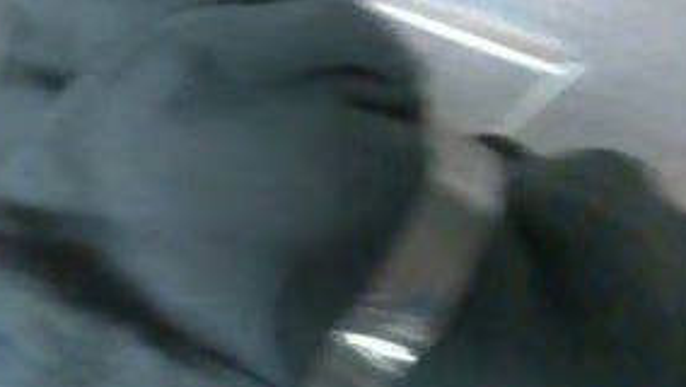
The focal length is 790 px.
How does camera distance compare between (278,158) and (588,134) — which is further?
(588,134)

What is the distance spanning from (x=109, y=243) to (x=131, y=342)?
0.053 ft

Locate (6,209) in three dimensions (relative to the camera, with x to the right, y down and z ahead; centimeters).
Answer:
(-5.5, 0.3, 12.1)

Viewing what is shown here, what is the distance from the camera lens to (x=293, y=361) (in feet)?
0.403

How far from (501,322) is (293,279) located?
0.034 meters

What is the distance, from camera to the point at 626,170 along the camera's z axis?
0.492 feet

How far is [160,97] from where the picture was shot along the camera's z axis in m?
0.120

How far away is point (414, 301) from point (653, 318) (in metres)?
0.037

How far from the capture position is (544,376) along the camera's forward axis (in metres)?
0.130

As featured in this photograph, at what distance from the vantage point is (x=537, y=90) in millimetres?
141

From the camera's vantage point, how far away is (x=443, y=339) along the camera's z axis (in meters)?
0.130

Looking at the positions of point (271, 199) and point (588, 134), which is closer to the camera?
point (271, 199)

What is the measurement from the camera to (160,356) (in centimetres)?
11.9

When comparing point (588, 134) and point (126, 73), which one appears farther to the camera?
point (588, 134)

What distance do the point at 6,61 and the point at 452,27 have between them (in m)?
0.074

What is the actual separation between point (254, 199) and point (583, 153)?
0.063 m

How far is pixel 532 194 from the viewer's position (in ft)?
0.464

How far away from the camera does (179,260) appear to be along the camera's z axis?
121 mm

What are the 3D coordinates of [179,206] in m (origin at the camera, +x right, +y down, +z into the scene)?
(-0.026, 0.002, 0.122)

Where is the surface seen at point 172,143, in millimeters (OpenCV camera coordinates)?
(-27, -8, 121)

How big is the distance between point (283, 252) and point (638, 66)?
0.059m
